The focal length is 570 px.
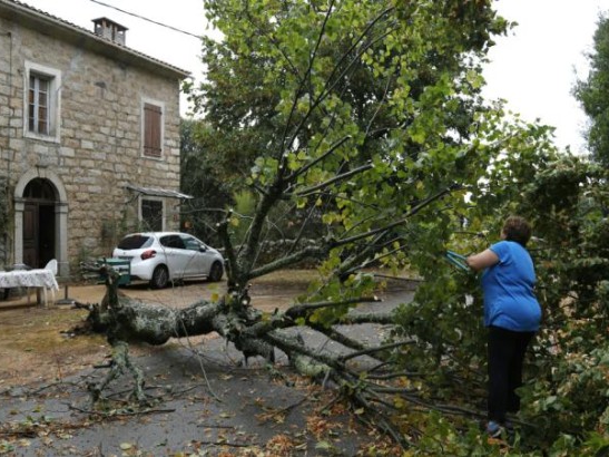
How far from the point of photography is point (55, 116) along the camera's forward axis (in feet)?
44.8

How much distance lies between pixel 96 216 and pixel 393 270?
11.5 m

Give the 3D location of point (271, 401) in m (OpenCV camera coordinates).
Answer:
(-0.28, 1.43, 4.67)

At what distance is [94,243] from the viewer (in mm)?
14515

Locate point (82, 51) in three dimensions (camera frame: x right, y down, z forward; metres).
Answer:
(-5.68, -4.53, 14.34)

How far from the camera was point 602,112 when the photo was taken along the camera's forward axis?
17.7 meters

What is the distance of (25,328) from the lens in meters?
7.77

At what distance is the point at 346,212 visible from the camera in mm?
4894

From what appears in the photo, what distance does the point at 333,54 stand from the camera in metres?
12.2

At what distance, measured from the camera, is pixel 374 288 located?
451 centimetres

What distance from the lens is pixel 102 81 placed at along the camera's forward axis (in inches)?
586

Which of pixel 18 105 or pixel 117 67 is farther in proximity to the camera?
pixel 117 67

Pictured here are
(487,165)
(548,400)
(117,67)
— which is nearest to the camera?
(548,400)

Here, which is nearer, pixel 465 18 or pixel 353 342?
pixel 465 18

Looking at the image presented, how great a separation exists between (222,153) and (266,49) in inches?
388

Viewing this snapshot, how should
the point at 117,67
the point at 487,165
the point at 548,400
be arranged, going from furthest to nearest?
the point at 117,67 → the point at 487,165 → the point at 548,400

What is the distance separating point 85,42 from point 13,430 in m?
12.6

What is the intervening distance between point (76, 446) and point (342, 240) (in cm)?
242

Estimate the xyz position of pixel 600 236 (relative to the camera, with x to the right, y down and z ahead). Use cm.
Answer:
(207, 6, 404)

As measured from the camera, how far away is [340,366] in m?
4.43

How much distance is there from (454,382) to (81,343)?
4.61 meters

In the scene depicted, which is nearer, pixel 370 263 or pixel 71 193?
pixel 370 263

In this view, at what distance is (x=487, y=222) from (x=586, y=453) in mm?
2356
